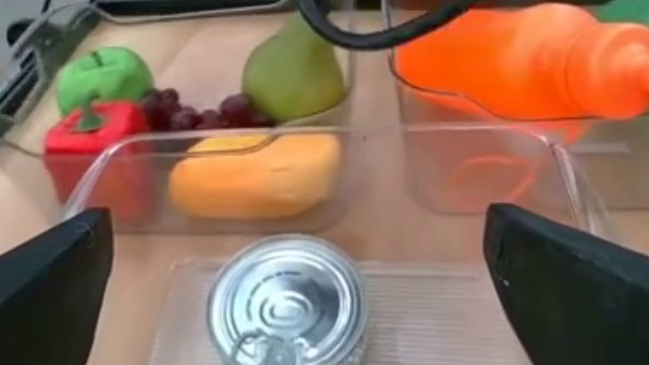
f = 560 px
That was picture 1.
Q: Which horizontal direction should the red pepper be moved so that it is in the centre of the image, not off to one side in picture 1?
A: right
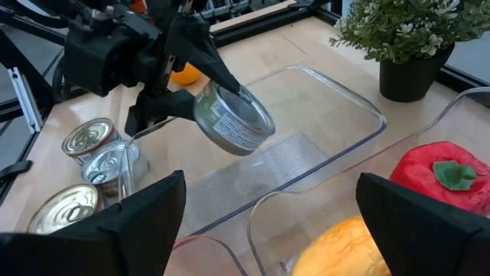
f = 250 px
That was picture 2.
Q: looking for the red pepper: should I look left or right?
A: right
